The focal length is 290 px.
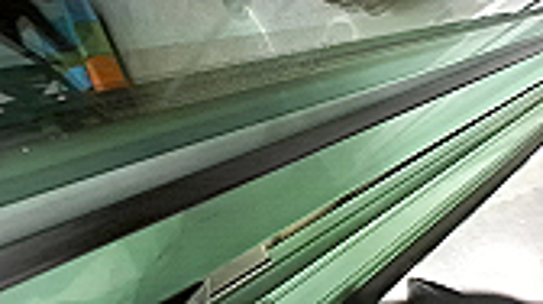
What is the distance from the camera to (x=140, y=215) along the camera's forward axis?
126 mm

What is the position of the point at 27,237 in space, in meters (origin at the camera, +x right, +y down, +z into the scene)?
(-0.093, 0.033, 0.111)

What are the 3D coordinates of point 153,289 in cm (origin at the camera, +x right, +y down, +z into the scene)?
(-5.3, 6.2, 13.1)

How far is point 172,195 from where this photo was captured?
0.14 metres

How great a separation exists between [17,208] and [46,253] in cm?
2.1

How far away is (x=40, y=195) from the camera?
11.7cm

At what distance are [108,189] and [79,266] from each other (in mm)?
32

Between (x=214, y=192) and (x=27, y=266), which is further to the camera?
(x=214, y=192)

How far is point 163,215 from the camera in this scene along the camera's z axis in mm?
128

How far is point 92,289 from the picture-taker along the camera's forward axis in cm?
11.8

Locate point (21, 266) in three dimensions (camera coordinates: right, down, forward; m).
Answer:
(-0.090, 0.041, 0.105)

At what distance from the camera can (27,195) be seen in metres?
0.12

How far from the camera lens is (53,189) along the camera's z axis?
0.393 ft

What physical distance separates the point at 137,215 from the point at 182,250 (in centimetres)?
2.7

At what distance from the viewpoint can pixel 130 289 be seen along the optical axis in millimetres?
126

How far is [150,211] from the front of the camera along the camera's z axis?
0.421ft

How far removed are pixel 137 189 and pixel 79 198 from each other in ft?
0.07

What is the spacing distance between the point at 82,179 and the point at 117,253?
0.04m

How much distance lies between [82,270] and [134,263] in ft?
0.06
